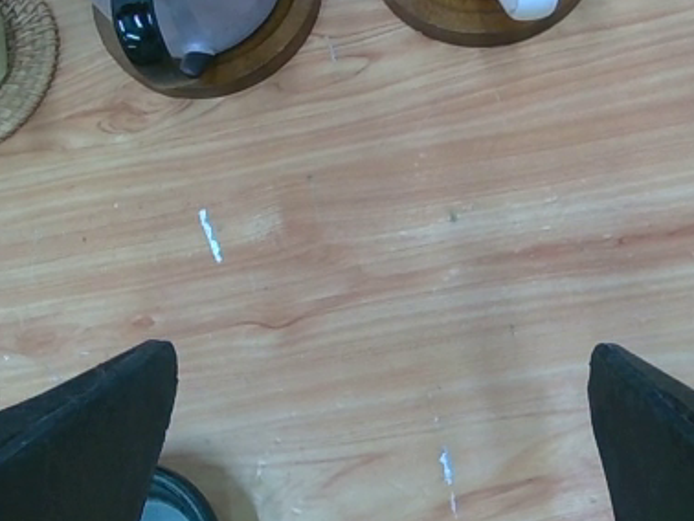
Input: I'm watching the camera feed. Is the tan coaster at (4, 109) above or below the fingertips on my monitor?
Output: The tan coaster at (4, 109) appears above the fingertips in the picture.
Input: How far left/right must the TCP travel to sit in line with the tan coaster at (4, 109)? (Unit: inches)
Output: The sideways correction needed to align the end effector with the tan coaster at (4, 109) is 7.3 inches left.
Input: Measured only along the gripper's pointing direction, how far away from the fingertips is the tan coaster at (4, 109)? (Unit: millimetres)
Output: Along where the gripper points, the separation between its tips and the tan coaster at (4, 109) is 192 millimetres.
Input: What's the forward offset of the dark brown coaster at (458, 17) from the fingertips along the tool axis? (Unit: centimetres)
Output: The gripper's remaining advance to be level with the dark brown coaster at (458, 17) is 21.0 centimetres.
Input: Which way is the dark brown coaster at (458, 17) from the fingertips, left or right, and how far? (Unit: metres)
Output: The side-to-side move that centers the gripper on the dark brown coaster at (458, 17) is 0.028 metres right.
